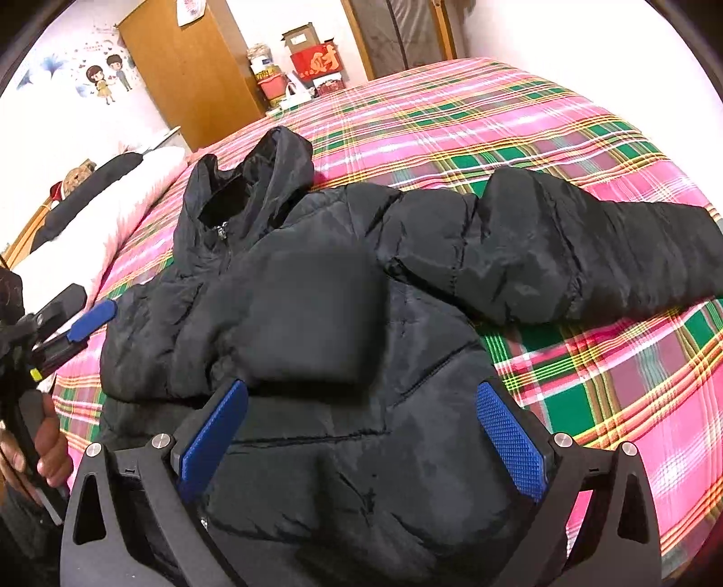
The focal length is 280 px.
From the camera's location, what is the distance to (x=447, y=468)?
0.13 meters

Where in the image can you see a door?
(401, 32)

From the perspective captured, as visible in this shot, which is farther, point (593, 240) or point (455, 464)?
point (593, 240)

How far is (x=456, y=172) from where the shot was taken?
328 mm

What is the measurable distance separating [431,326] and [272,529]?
0.18 metres

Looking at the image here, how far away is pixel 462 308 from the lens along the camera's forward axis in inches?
7.77

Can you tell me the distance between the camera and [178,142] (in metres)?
1.20

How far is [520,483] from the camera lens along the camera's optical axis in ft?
0.21

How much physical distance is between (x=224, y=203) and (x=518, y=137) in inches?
18.15

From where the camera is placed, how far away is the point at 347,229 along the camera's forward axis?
270 mm

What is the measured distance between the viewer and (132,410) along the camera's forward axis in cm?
22.3

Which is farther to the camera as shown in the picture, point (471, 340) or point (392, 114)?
point (392, 114)

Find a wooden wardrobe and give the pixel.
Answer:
[194,67]

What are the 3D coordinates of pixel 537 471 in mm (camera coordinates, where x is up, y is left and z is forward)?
(-48, -51, 58)

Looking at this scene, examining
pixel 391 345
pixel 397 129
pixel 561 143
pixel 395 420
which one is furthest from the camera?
pixel 397 129

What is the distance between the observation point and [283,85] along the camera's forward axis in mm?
1725

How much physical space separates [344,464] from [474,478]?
7.8cm

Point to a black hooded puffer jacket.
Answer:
[316, 307]

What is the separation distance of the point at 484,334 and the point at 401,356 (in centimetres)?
7.2

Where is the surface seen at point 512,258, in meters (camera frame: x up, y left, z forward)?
(0.033, -0.106, 0.172)
